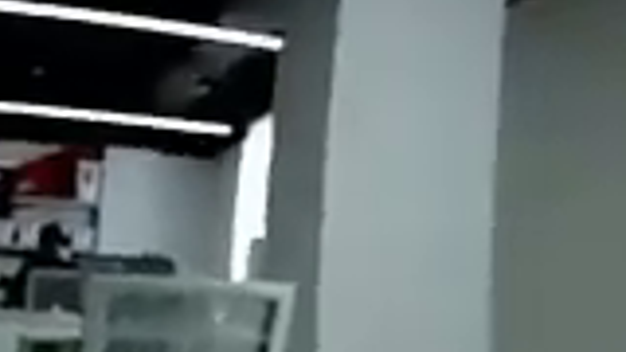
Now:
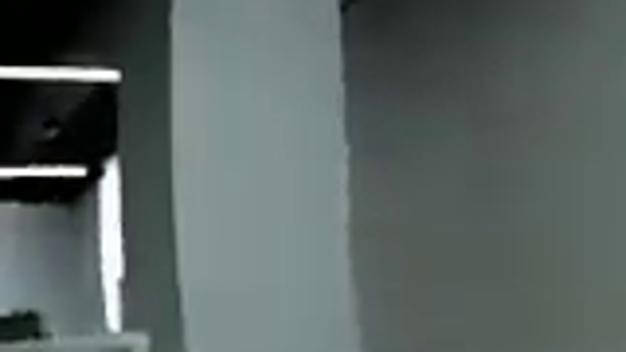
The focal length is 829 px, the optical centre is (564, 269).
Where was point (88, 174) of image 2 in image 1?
[232, 133]
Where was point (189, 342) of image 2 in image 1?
[320, 306]
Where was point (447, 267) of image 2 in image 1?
[579, 268]
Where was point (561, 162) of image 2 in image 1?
out of view
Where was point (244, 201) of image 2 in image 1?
[392, 178]
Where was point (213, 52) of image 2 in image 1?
[377, 34]
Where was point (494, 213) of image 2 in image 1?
out of view
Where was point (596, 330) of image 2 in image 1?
out of view
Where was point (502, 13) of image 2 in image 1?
out of view
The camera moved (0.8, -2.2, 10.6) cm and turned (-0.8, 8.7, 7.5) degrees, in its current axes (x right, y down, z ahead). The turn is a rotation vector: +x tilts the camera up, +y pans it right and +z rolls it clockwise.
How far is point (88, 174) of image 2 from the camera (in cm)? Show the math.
Same point in image 1: (232, 133)
Lens distortion: too large to triangulate
Estimated depth ≈ 450.1 cm
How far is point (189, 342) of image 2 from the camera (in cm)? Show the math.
Same point in image 1: (320, 306)
Lens distortion: too large to triangulate
Estimated depth ≈ 262.4 cm
